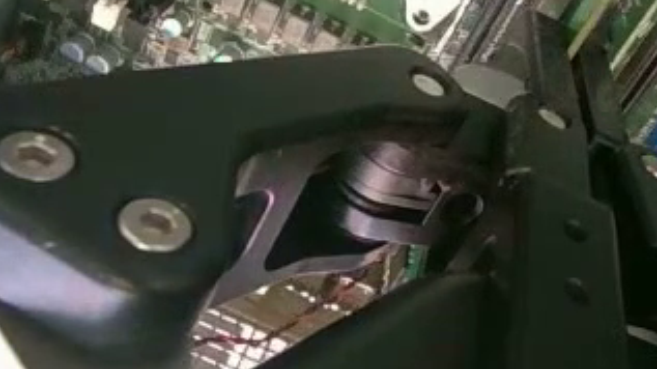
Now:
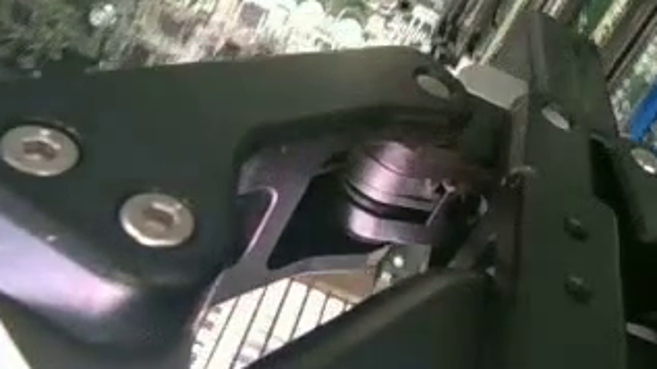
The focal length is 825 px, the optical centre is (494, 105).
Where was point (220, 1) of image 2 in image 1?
hidden
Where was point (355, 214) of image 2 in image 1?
moved
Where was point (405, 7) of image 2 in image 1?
hidden
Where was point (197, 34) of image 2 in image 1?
hidden
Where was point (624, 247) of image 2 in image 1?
on the gripper
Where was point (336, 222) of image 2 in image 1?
on the gripper
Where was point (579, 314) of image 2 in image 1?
on the gripper
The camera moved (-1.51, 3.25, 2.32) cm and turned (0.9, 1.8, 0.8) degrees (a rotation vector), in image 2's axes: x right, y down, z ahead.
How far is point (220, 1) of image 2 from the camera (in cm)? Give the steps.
Same point in image 1: hidden, so can't triangulate
Depth ≈ 25.0 cm
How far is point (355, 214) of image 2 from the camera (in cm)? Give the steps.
Same point in image 1: it moved, so can't triangulate
Depth ≈ 11.2 cm
